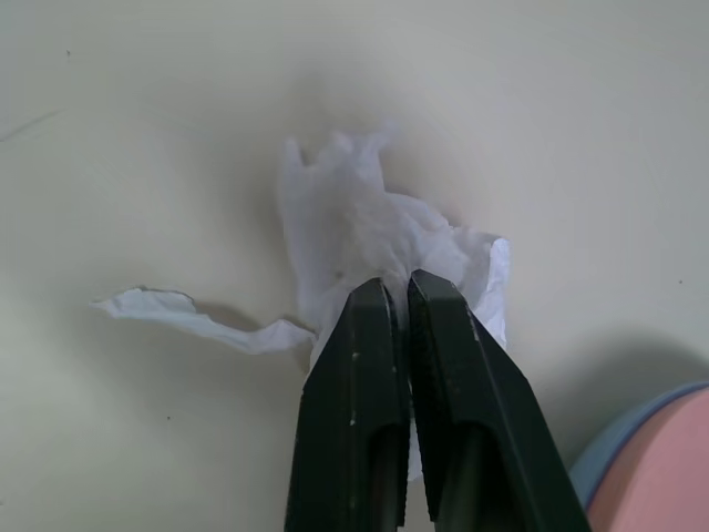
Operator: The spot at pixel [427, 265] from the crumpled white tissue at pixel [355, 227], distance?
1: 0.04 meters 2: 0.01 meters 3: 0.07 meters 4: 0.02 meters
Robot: 4
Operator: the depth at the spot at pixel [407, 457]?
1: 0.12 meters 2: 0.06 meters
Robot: 2
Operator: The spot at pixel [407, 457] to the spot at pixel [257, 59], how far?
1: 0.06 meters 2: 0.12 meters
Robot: 2
